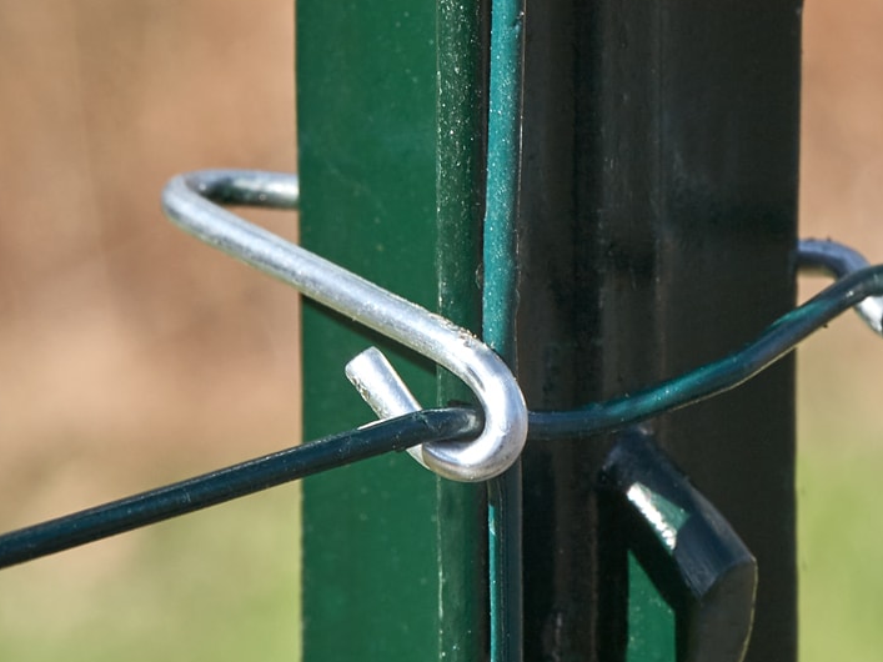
What distance is the silver wire clip @ column 367, row 311 from the camera at? A rough figure will do.

It's about 0.29 metres away.

